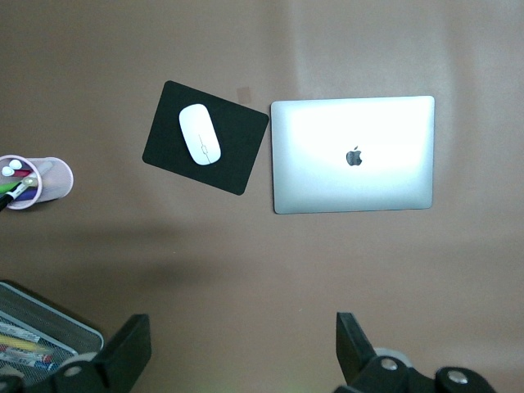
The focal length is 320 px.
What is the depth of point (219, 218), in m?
0.625
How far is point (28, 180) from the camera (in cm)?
52.2
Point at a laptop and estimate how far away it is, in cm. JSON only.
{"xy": [350, 155], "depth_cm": 59.6}
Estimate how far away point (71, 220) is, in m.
0.632
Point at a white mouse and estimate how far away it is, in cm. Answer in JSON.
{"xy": [199, 134], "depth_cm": 58.3}
